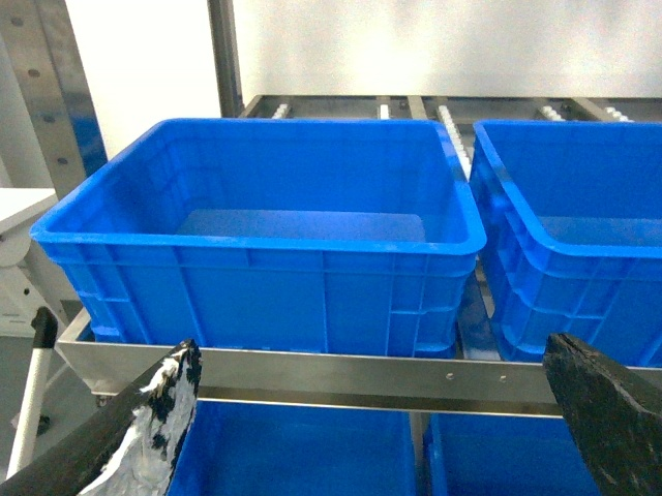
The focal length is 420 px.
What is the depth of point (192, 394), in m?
0.093
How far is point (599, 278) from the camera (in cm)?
36.9
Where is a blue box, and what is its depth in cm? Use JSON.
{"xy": [169, 258], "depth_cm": 38.8}
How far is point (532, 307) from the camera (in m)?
0.407
